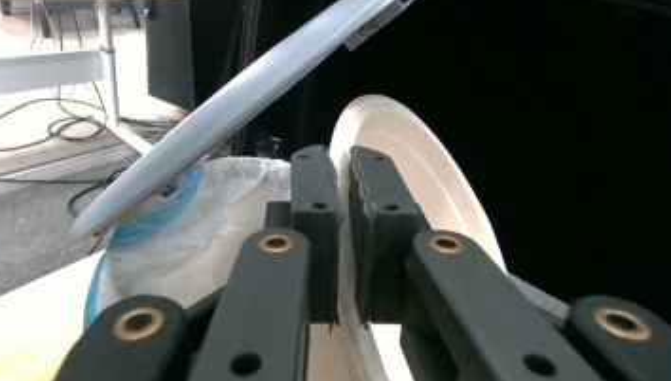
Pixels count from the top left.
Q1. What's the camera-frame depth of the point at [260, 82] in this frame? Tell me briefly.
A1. Close to 12.1 centimetres.

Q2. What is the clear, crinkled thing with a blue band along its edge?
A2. A plastic bag

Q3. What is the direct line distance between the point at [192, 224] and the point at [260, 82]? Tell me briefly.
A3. About 16.9 centimetres apart.

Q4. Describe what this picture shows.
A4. A black gripper is closed around the rim of a pale plate-like object, with a bin lined with a clear plastic bag beside it and cables on the floor behind.

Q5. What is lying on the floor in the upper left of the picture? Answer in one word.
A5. Cables

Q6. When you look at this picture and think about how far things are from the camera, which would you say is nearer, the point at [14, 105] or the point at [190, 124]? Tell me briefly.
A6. Pretty sure it's the point at [190, 124].

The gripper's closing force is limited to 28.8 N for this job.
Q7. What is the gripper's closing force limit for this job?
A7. The closing force limit is 28.8 N.

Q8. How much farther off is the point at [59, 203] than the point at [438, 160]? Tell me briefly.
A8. Estimated 128.1 centimetres.

